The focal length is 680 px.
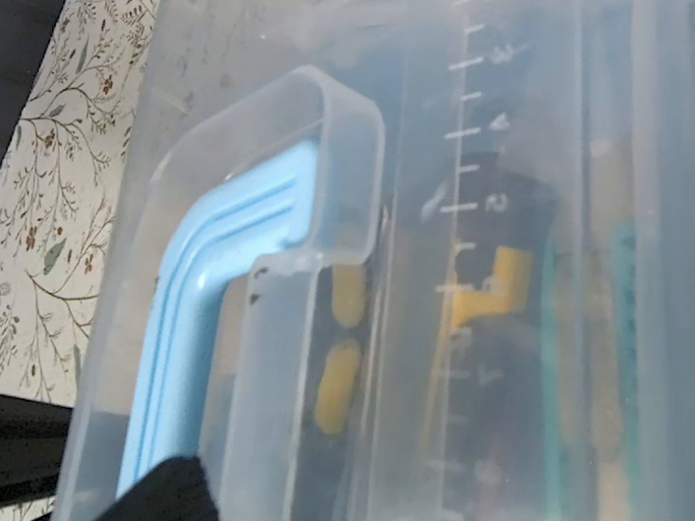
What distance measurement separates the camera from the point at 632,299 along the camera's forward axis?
116mm

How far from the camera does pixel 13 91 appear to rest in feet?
2.30

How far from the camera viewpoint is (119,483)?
0.622ft

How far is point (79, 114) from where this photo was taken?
56.9 cm

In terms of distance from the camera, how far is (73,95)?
1.923 ft

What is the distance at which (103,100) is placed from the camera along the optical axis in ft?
1.76

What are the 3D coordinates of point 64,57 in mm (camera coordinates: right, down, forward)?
(-231, -166, 618)

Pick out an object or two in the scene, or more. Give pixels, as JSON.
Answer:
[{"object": "handle", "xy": [204, 276]}]

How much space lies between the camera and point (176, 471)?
10.0cm

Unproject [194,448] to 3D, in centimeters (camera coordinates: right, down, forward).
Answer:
(-3.3, 3.9, 18.5)

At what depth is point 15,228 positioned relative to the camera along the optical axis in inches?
24.27
